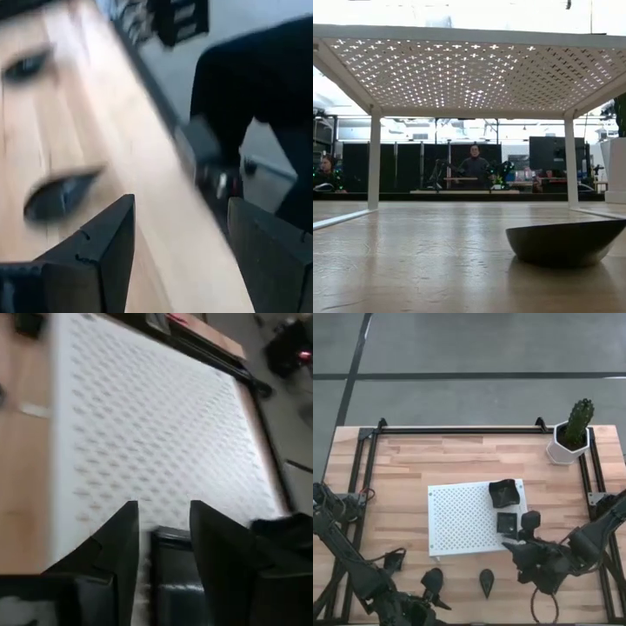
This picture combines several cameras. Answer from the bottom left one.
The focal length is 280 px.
How far does the camera sit from the small square plate at column 170, row 552, in centimeters? No need to be exact. Say it as you would aloud. seventeen centimetres
Measured from the camera, is point column 171, row 518 farther than point column 205, row 545? Write 1 for yes and 0 for no. 1
What is the distance between the camera and point column 286, row 360, in centimeters? No need to be exact. Say it as you would aloud. three hundred seventeen centimetres
Which is closer: point column 296, row 404, point column 186, row 543? point column 186, row 543
Give the depth of point column 79, row 590 relative to the camera. [centimeters] No need to be exact. Say it as you would aloud. three centimetres
